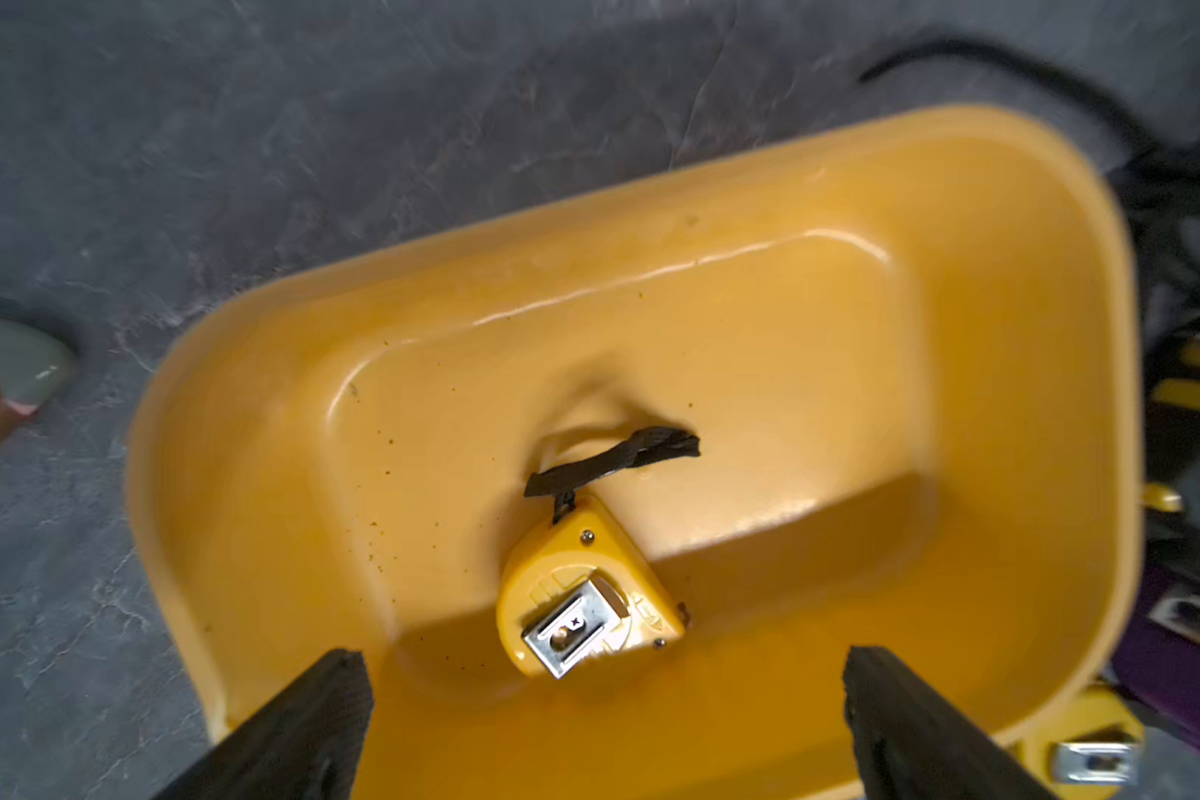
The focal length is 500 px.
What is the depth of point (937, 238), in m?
0.165
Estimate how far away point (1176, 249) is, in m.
0.186
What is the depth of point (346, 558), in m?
0.174
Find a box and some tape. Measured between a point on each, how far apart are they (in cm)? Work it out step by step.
Box: pixel (993, 354), depth ~ 16.4 cm
Tape: pixel (584, 600), depth ~ 16.2 cm
Gap in the image plane ~ 15.5 cm
Depth gap = 16.4 - 16.2 = 0.2 cm
Total distance = sqrt(gap in the image plane**2 + depth gap**2) = sqrt(15.5**2 + 0.2**2) = 15.5 cm
